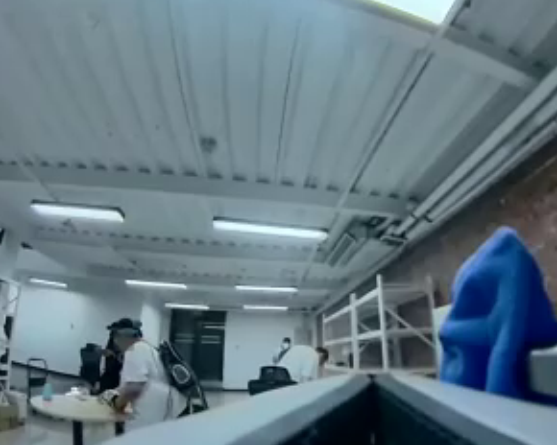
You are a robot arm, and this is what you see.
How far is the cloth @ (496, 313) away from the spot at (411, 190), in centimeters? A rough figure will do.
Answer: It's about 291 cm.
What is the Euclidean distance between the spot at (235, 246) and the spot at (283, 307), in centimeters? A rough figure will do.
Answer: That's roughly 184 cm.
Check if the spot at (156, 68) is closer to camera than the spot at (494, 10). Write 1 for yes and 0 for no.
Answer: 0
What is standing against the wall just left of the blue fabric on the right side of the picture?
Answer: It is a white shelving rack.
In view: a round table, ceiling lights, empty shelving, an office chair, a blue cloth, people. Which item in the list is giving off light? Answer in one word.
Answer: Lights
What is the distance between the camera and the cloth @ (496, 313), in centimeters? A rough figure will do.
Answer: Estimated at 13 cm.
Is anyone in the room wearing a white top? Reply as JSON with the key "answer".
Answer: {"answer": "yes"}
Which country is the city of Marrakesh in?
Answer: Marrakesh is in Morocco.
